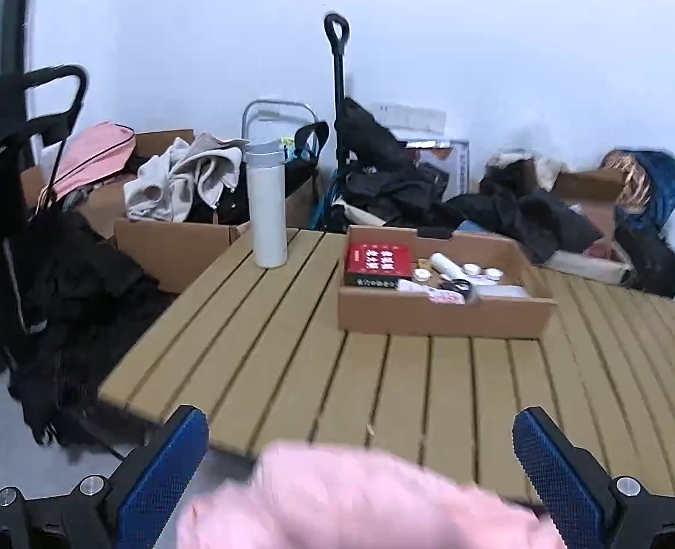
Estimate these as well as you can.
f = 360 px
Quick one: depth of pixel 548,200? ~65.0 centimetres
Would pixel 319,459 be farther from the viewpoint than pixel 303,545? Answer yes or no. yes
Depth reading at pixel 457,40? ~92.9 centimetres
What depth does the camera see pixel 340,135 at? ~96.9 centimetres
